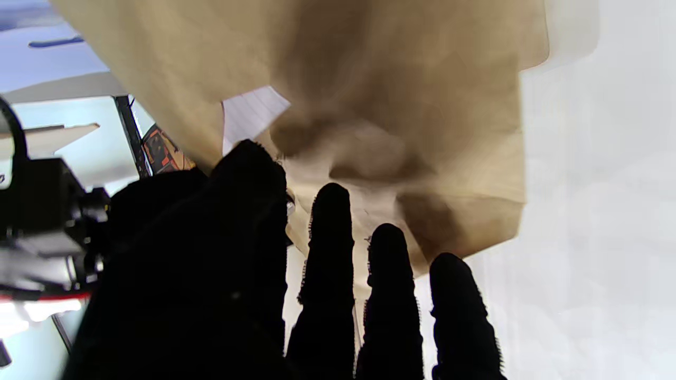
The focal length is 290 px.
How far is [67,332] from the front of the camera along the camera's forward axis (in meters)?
2.56

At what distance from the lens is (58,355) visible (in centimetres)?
249.3

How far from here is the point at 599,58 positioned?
1.086ft

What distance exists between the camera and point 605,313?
1.260ft

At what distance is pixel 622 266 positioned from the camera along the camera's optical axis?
1.188 ft

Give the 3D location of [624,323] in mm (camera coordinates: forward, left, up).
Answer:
(372, -392, -169)

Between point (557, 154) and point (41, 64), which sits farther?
point (41, 64)

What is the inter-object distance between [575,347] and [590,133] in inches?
12.05

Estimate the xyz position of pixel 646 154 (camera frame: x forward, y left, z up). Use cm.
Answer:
(32.5, -36.8, 4.7)

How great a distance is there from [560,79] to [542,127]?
0.06 meters

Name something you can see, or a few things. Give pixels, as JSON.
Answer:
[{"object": "lined letter", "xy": [252, 113]}]

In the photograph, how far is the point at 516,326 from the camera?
46.6 centimetres

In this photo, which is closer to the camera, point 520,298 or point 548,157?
point 548,157

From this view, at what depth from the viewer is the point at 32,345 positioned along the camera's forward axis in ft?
7.74

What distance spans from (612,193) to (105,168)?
386.6 cm

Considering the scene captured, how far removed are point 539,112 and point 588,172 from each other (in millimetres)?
98

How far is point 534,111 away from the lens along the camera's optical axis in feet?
1.27

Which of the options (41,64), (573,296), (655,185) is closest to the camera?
(655,185)
